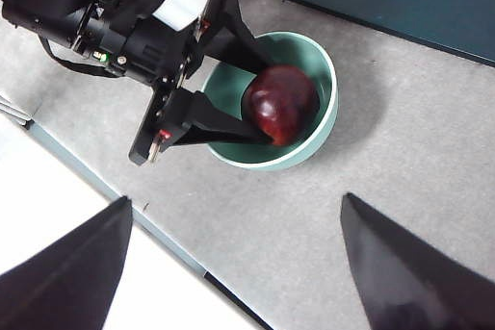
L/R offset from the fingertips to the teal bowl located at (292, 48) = right by 5 cm
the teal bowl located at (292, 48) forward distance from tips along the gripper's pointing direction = 23 cm
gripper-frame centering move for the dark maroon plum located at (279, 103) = right by 3 cm, down by 4 cm
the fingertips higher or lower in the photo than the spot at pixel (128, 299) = higher
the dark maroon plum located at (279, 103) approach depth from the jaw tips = 18 cm
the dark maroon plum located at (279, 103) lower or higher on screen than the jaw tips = higher
